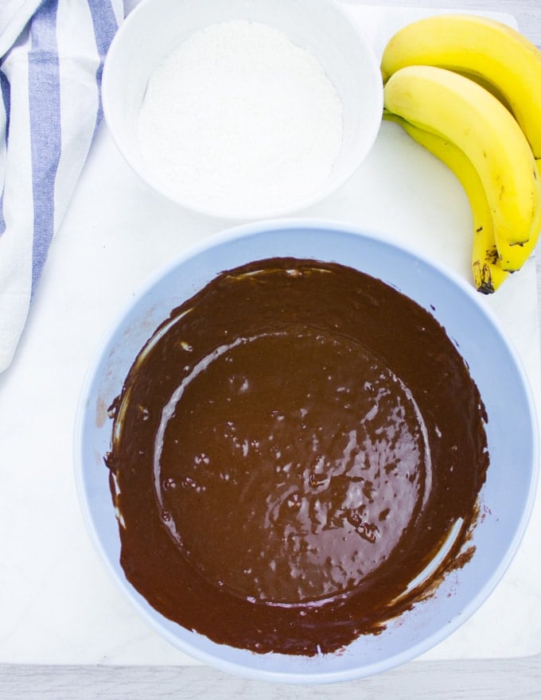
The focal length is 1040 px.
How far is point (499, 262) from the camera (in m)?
0.60
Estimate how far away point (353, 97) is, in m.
0.60
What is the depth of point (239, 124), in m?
0.60
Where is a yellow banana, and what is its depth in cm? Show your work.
Pixel: (477, 204)
Edges: (395, 114), (501, 283)
Size in pixels = sqrt((501 - 395)**2 + (283 - 114)**2) = 199 px
Real size ~ 11.7 cm
Distance = focal length * real size / size in pixels = 1040 * 11.7 / 199 = 61.1 cm
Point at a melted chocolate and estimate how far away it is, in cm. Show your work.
Pixel: (294, 456)
Edges: (212, 637), (377, 281)
Size in pixels = sqrt((377 - 212)**2 + (637 - 281)**2) = 392 px
Real size ~ 22.8 cm
Distance = focal length * real size / size in pixels = 1040 * 22.8 / 392 = 60.5 cm
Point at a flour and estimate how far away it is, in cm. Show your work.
Pixel: (240, 120)
Edges: (140, 112), (340, 130)
Size in pixels = sqrt((340 - 140)**2 + (130 - 112)**2) = 201 px
Real size ~ 11.7 cm
Distance = focal length * real size / size in pixels = 1040 * 11.7 / 201 = 60.5 cm
